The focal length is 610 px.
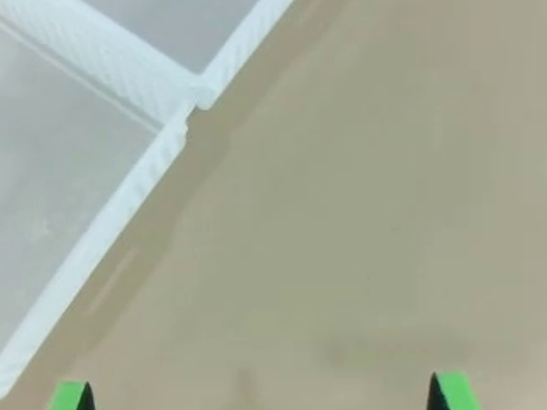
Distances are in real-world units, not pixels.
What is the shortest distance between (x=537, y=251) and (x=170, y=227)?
0.225 meters

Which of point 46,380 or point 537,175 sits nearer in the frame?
point 46,380

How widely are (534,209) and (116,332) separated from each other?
10.46 inches

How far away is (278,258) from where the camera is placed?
35.5cm

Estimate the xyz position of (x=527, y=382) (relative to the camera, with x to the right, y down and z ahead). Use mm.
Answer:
(156, 107, 346)

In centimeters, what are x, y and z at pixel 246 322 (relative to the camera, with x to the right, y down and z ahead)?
(-1.5, 6.7, 34.8)

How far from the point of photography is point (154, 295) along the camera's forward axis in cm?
34.9

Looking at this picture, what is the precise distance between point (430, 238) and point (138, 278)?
0.174 metres

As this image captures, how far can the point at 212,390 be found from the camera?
13.43 inches

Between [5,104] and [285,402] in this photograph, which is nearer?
[285,402]

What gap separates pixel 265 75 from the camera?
0.374 metres

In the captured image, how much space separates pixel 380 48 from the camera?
0.379 meters

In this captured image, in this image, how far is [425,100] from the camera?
37.4cm

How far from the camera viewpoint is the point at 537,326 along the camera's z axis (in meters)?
0.352

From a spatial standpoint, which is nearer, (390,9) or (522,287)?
(522,287)

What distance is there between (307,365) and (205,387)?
6.0 centimetres

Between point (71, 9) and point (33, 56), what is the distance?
0.289 ft

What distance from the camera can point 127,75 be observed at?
1.075 feet

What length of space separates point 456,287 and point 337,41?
6.61 inches

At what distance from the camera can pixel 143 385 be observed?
340 mm

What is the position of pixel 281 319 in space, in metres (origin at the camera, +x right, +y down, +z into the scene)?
(0.005, 0.065, 0.349)
